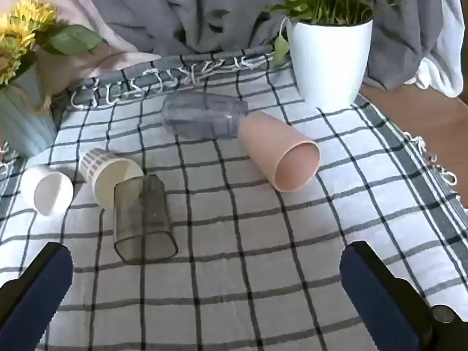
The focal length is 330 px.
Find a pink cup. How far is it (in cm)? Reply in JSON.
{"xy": [270, 138], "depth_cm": 38.5}
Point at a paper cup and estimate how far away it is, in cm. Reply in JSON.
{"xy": [46, 189], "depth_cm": 41.7}
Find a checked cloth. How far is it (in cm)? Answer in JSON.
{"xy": [234, 340], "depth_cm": 27.3}
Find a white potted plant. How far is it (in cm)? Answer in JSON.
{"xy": [329, 11], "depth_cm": 43.5}
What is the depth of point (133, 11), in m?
0.553
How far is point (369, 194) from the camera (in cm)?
36.7
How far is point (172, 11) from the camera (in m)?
0.559
